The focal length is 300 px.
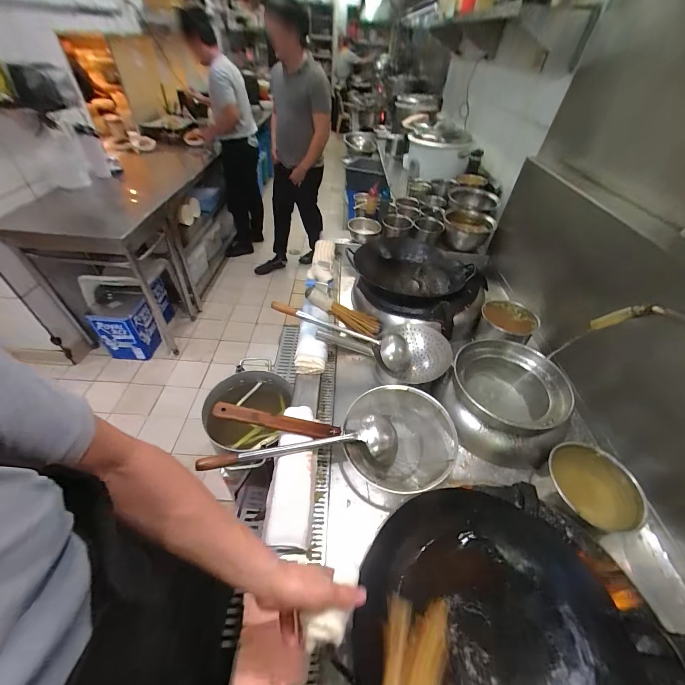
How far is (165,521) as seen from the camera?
36.6 cm

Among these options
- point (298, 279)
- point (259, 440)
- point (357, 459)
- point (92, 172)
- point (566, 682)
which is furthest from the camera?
point (298, 279)

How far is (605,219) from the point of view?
123.9 cm

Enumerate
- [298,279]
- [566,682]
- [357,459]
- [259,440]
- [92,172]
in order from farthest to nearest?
[298,279]
[92,172]
[259,440]
[357,459]
[566,682]

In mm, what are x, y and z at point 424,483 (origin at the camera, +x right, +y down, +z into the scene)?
(198, 339, 728)

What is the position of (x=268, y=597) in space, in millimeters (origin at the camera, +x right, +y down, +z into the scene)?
(-98, 336, 399)

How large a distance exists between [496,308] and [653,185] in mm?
1104

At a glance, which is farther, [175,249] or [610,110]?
[175,249]

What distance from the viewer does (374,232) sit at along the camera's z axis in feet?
5.011

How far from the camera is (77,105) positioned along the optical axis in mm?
1551

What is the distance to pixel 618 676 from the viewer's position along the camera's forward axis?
0.474 metres

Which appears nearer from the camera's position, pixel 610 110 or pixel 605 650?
pixel 605 650

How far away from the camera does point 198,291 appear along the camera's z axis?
216.4 cm

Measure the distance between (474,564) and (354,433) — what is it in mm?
357

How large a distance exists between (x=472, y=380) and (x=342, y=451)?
1.452 ft

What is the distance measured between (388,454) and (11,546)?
2.269 feet

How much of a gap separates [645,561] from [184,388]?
1.960 m

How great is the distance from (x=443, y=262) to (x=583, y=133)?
0.902 metres

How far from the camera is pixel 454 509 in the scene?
60.1 centimetres

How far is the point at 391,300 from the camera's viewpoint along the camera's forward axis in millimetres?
1125

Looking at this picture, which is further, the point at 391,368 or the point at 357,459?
the point at 391,368

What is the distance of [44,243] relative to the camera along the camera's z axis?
4.741ft

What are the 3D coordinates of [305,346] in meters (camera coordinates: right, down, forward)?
(-0.117, 0.013, 0.958)
